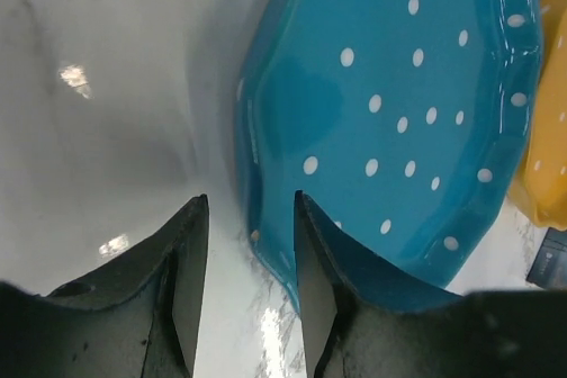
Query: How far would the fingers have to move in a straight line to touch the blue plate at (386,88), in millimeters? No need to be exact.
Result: 86
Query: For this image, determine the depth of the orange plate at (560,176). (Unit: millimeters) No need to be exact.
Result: 337
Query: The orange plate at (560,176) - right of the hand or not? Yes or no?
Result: yes
